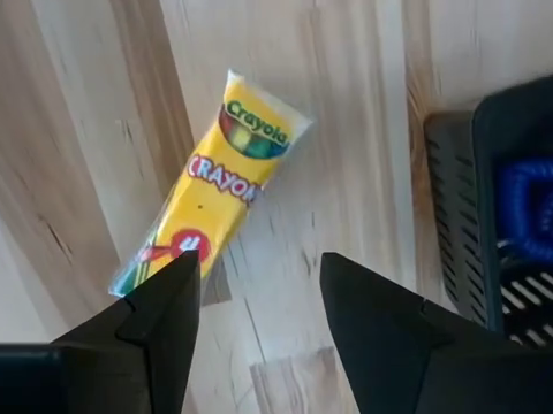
(1) Suppose the image is mirrored so that its left and right trade places. Is the blue coil at pixel x=542, y=201 then on the right or left side?
Solution: Left
(2) Which side of the blue coil at pixel x=542, y=201, right or left in the image, would need padding to protect it from a sideways knock against the yellow crayon packet at pixel x=211, y=183?
Solution: Left
